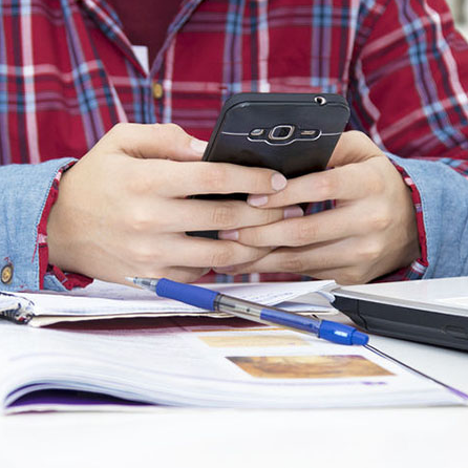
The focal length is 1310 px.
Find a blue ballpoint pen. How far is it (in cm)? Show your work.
Pixel: (250, 311)
Edge pixels: (128, 277), (367, 340)
Span in the image = √((367 − 128)² + (340 − 277)²) = 247 px
Real span ≈ 13.7 cm
Distance = focal length × real span / span in the image = 1310 × 13.7 / 247 = 72.7 cm
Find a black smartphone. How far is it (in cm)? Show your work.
Pixel: (277, 134)
Edge pixels: (204, 160), (348, 109)
Span in the image = √((348 − 204)² + (160 − 109)²) = 153 px
Real span ≈ 9.3 cm
Distance = focal length × real span / span in the image = 1310 × 9.3 / 153 = 79.6 cm
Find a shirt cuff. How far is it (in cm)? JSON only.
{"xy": [8, 226], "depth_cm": 90.8}
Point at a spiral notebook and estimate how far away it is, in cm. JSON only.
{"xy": [51, 304], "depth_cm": 72.7}
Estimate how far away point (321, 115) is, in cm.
79.2
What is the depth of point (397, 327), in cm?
76.2
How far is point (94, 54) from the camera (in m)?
1.231
